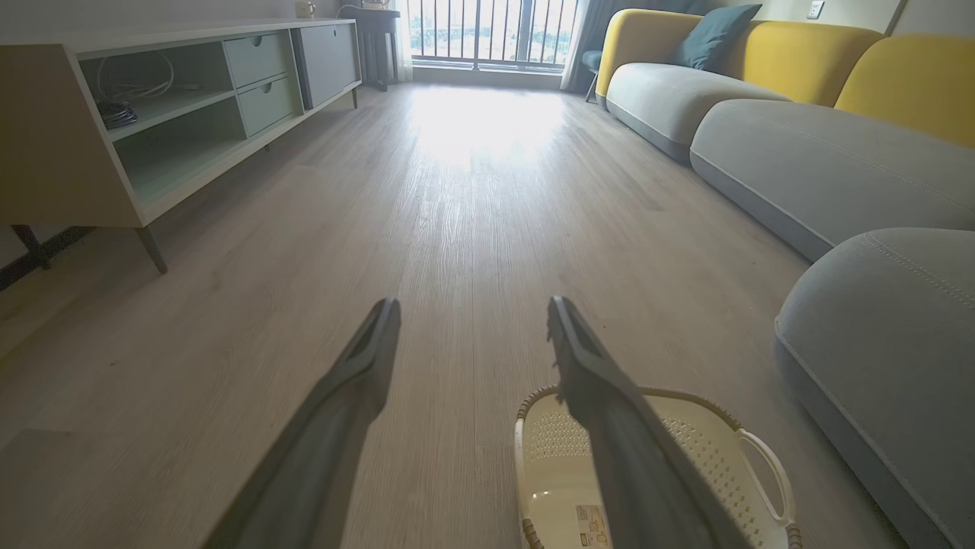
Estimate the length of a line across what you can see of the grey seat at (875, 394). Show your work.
Physical size: about 39.2 cm
Opposite edges: (875, 231), (875, 499)
Apparent size = 499 - 231 = 268 px
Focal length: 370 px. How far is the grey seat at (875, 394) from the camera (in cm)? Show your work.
Distance from the camera = focal length * physical size / apparent size = 370 * 39.2 / 268 = 54.1 cm
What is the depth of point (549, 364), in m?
0.749
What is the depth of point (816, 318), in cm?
59.2
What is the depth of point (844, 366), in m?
0.540
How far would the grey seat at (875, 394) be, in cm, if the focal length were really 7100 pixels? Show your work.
Distance from the camera = focal length * physical size / apparent size = 7100 * 39.2 / 268 = 1038.5 cm
